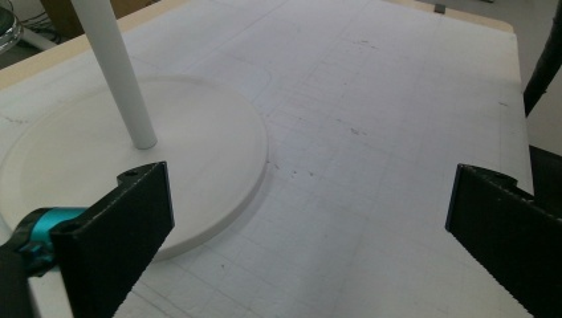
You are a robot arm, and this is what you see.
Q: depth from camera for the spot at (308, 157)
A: Around 26.5 cm.
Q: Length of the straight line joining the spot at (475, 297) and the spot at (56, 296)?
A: Around 26.8 cm.
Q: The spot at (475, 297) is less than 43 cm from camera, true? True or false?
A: True.
